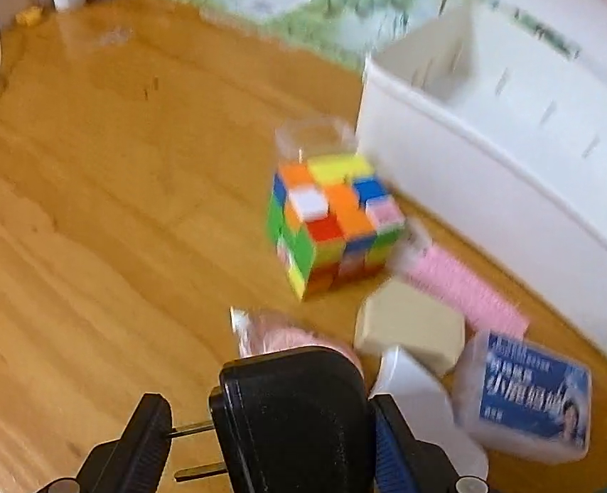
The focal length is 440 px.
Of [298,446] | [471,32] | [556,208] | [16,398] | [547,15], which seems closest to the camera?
[298,446]

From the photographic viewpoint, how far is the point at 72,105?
32.5 centimetres

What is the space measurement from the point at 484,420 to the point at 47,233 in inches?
11.12

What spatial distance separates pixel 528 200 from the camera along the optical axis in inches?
9.44

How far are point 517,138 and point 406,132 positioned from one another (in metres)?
0.194

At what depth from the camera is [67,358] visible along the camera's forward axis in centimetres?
20.9

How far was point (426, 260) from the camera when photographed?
25.8 cm

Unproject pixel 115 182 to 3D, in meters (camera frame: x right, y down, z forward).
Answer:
(-0.129, -0.047, 0.282)

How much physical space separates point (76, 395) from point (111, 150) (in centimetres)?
18.4

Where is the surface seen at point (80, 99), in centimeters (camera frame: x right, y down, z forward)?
(-18.9, -13.4, 33.1)

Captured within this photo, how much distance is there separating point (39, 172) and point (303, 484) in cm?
29.2

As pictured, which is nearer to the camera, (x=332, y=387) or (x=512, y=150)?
(x=332, y=387)

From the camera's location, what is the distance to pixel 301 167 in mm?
238

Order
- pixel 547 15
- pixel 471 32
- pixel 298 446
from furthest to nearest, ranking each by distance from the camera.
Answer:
pixel 471 32, pixel 547 15, pixel 298 446

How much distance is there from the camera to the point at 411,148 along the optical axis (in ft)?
0.909

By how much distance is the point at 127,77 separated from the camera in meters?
0.354

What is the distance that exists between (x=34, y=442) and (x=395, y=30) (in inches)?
20.14

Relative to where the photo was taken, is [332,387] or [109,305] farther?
[109,305]

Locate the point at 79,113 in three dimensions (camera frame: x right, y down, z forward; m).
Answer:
(-0.183, -0.116, 0.320)

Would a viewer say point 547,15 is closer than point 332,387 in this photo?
No

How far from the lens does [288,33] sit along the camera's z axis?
0.432 m

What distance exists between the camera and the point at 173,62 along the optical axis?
0.375 metres

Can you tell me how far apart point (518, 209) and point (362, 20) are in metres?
0.336
